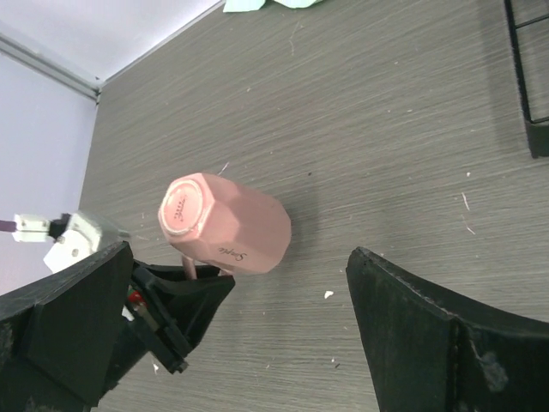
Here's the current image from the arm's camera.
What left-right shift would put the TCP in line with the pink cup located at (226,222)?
left: 0.5 inches

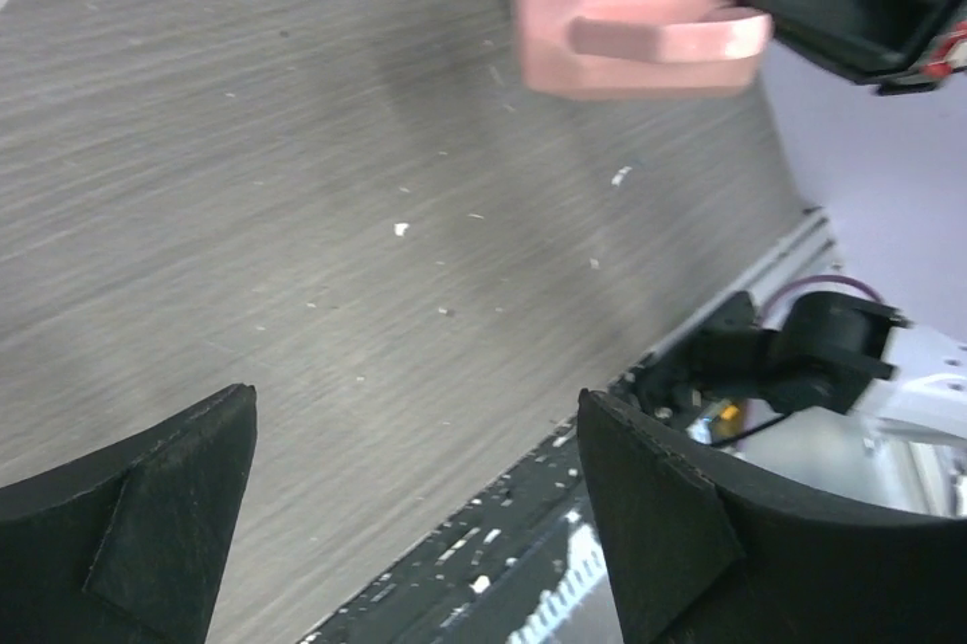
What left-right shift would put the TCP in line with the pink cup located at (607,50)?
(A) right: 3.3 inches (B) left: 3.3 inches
(A) right: 3.3 inches

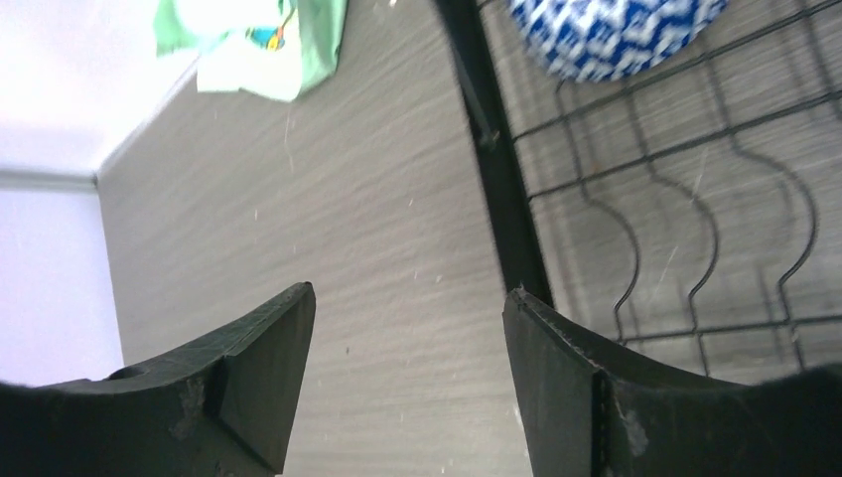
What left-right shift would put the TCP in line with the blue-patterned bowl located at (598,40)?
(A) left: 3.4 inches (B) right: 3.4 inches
(B) right: 3.4 inches

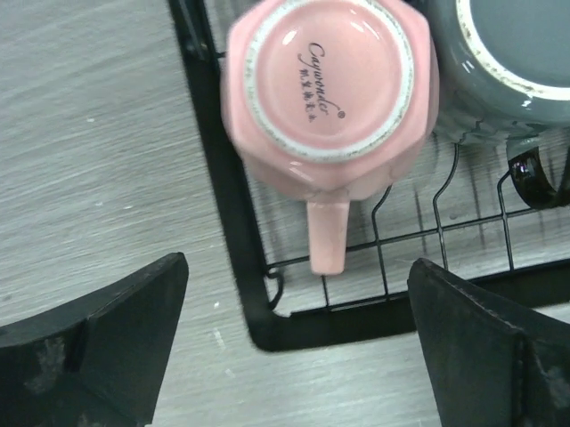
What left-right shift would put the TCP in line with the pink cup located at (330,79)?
right: 0.4 inches

